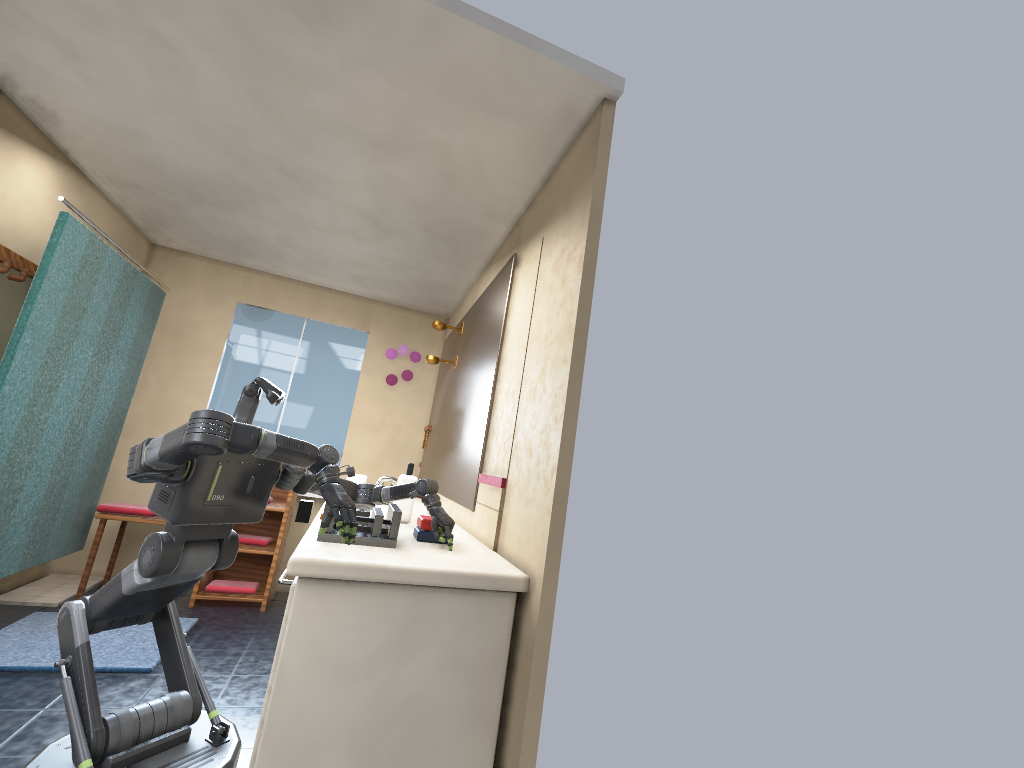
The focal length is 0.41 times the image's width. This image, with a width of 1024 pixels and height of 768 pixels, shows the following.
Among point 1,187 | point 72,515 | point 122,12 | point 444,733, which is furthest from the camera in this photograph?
point 72,515

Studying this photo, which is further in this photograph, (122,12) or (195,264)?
(195,264)

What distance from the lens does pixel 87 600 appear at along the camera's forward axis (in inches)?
55.97

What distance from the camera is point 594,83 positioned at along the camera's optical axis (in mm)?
1592

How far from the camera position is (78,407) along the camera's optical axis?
261.7 centimetres

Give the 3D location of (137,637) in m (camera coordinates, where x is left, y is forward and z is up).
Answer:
(2.052, 2.436, -1.389)

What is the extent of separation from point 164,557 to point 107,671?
146.0cm

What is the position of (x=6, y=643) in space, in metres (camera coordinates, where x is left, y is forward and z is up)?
(2.477, 2.178, -1.271)

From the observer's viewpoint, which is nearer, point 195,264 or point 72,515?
point 72,515

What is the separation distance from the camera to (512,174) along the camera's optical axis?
214.2 centimetres

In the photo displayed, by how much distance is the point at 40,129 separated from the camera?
235.7 centimetres

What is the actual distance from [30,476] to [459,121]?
9.369 feet

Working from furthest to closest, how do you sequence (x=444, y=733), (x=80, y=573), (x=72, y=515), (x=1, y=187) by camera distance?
(x=80, y=573)
(x=72, y=515)
(x=1, y=187)
(x=444, y=733)

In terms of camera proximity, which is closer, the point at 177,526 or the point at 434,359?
the point at 177,526

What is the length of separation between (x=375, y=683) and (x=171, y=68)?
2.423m

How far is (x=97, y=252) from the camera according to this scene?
2.490 m

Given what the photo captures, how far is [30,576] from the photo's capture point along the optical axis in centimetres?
302.5

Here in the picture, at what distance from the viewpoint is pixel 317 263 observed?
11.649 feet

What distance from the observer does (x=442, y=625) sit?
1.323m

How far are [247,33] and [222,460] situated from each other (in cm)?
152.1

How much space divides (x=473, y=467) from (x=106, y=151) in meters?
2.683

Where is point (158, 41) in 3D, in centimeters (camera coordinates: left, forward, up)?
(134.9, 169.7, 130.7)

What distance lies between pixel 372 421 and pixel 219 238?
184.6 cm
